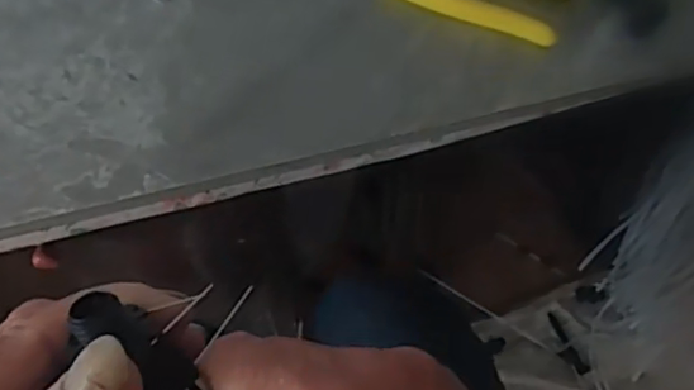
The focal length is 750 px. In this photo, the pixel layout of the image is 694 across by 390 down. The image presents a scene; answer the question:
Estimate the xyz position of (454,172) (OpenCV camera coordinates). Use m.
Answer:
(0.173, -0.036, 1.211)

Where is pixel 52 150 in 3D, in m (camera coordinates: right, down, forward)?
(-0.149, -0.023, 0.374)

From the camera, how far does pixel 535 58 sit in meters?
0.403

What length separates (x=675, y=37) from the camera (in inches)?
16.25

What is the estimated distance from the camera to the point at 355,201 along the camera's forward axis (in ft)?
3.949

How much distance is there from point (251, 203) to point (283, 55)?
66.5 centimetres

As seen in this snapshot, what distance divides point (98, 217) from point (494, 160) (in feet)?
2.995

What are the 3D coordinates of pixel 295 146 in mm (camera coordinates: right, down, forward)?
(-26, -24, 372)

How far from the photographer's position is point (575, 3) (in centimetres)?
41.4

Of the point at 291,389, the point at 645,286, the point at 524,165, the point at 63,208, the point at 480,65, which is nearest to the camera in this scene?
the point at 291,389

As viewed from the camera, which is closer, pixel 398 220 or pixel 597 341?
pixel 597 341

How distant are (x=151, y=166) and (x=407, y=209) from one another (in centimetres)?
87.5

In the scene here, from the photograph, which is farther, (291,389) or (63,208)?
(63,208)

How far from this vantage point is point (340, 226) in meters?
1.197

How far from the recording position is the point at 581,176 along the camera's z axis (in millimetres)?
1155

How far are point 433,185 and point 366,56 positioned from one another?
0.832 m

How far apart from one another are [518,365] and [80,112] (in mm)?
871

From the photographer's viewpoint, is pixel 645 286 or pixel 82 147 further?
pixel 645 286

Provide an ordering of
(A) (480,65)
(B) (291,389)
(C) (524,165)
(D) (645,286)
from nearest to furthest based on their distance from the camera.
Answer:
1. (B) (291,389)
2. (A) (480,65)
3. (D) (645,286)
4. (C) (524,165)

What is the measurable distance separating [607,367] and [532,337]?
0.110 metres

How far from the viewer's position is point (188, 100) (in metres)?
0.388

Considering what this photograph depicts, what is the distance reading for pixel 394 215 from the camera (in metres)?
1.223

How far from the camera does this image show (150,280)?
1.066m
